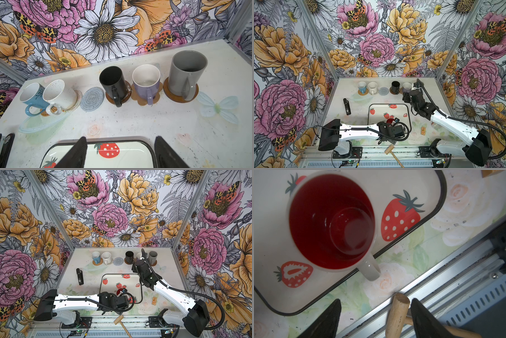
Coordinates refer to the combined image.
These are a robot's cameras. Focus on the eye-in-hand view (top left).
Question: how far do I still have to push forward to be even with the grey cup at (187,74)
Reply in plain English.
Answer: Only counting the approach direction, the grey cup at (187,74) is forward of the fingertip plane by 171 millimetres.

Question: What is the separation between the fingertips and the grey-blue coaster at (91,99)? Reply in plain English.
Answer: The separation between the fingertips and the grey-blue coaster at (91,99) measures 354 millimetres.

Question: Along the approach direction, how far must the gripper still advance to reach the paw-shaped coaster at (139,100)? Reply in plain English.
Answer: The approach depth from the fingertips to the paw-shaped coaster at (139,100) is about 244 millimetres.

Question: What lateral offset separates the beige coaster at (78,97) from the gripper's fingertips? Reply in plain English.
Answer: Seen from the wrist camera, the beige coaster at (78,97) is offset from the fingertips by 188 millimetres left.

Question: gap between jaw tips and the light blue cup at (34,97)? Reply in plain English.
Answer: Straight-line range from the fingertips to the light blue cup at (34,97): 423 millimetres.

